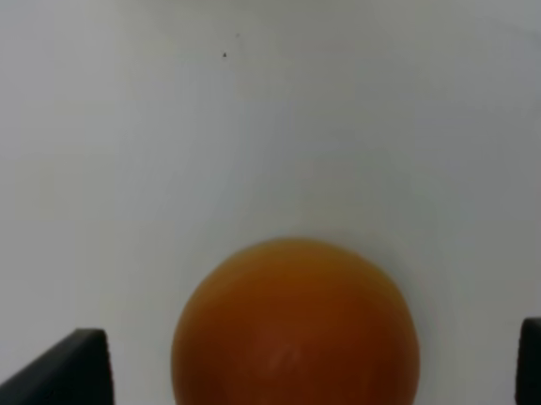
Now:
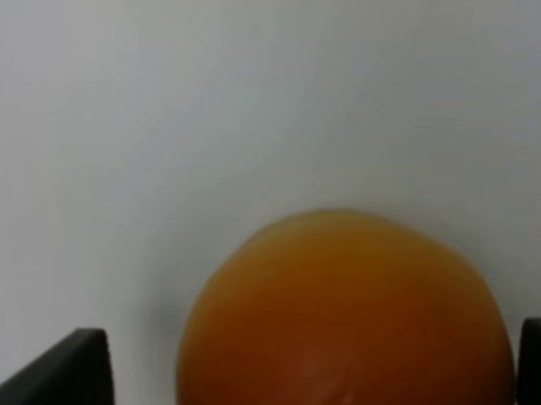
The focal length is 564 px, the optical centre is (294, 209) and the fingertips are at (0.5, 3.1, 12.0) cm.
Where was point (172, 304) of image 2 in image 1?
[165, 310]
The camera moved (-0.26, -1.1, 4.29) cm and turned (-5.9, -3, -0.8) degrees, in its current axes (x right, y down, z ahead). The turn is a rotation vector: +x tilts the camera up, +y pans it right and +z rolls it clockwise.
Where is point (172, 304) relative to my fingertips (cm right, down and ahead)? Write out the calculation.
Same point in image 1: (165, 310)
Lens distortion: small
With the camera's turn undone = (165, 310) rotated by (5.9, 3, 0.8) degrees = (196, 249)
Parallax in y = 249 - 304 = -55 px
Pixels from centre = 249 - 209 = 40 px
Depth = (focal length * move down - pixels from centre * move ahead) / parallax = (564 * (-1.1) - 40 * 4.29) / (-55) = (-620.4 - 171.6) / (-55) = -792 / (-55) = 14.4 cm
Right of the camera = (x - centre x) * depth / focal length = (172 - 294) * 14.4 / 564 = -3.1 cm
Down from the camera = (y - centre y) * depth / focal length = (304 - 209) * 14.4 / 564 = 2.4 cm
Offset = (right, down, depth) - fingertips = (-3.1, 2.4, 14.4) - (0.5, 3.1, 12.0) = (-3.6, -0.7, 2.4) cm
Between the fingers? no
